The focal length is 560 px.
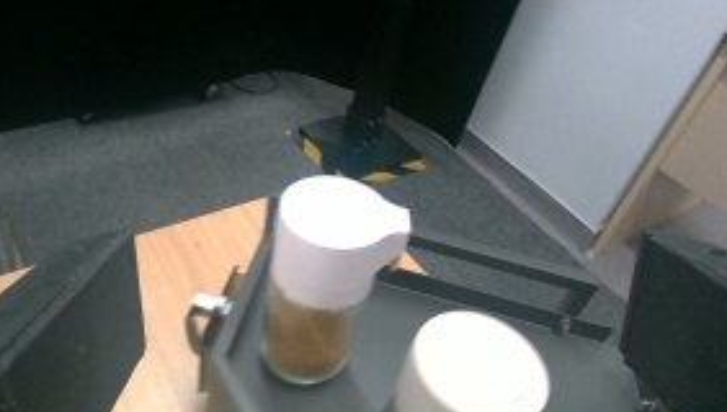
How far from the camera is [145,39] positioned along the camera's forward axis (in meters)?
1.63

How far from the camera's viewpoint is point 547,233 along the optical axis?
6.001 ft

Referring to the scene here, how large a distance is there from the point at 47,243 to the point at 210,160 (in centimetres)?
55.6

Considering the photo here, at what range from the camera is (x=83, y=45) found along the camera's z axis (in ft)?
5.01

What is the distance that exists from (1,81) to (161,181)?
0.49 metres

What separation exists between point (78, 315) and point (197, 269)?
538 millimetres

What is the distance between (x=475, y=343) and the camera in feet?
0.79

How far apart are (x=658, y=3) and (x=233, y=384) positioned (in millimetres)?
1509

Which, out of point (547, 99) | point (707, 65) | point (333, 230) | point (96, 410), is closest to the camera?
point (96, 410)

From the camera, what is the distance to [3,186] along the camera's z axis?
1.47 m

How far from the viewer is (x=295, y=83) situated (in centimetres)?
224.9

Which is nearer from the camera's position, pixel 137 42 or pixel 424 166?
pixel 137 42

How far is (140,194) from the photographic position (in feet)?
5.13

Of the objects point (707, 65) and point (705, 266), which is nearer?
point (705, 266)

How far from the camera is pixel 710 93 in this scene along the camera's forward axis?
1421mm

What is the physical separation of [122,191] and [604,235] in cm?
143.0

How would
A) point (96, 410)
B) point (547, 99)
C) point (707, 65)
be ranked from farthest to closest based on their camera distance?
point (547, 99) > point (707, 65) > point (96, 410)

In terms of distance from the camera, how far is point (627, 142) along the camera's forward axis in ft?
5.26

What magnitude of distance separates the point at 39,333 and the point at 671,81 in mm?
1653

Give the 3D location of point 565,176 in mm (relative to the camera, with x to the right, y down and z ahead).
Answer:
(630, -92, 1798)

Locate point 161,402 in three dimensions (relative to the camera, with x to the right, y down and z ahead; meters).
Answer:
(-0.173, 0.169, 0.467)

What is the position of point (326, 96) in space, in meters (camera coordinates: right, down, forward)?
(-0.150, -0.429, 2.214)

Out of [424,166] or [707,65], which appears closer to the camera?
[707,65]
